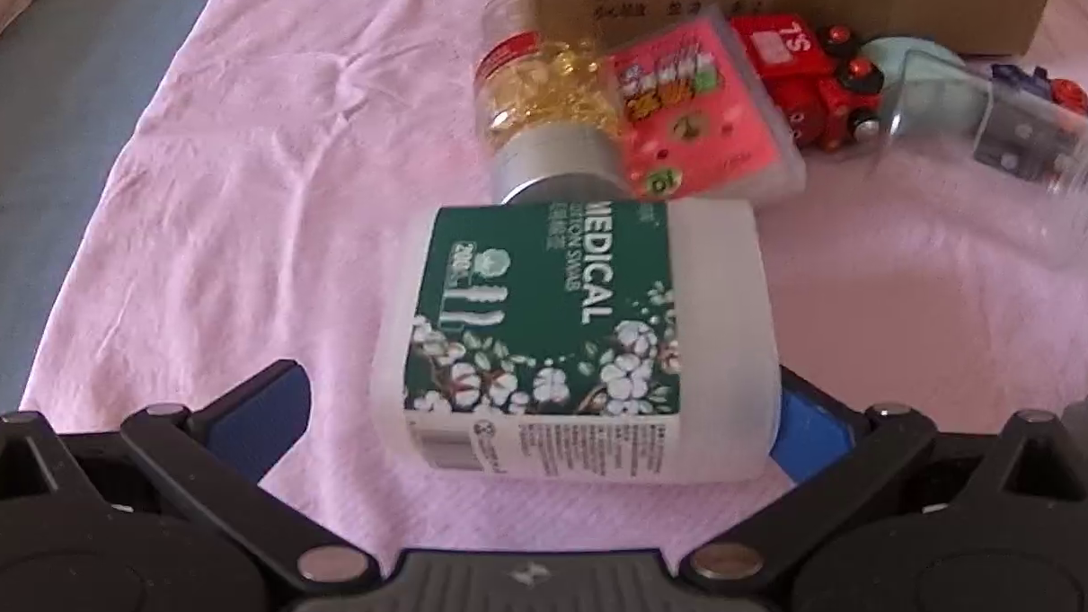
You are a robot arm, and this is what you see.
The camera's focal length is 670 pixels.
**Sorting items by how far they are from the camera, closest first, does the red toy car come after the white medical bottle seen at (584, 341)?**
Yes

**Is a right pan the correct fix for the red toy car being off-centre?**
Yes

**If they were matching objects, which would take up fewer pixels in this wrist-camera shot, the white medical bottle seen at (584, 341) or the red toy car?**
The red toy car

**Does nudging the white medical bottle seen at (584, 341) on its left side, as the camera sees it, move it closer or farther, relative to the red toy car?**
Closer

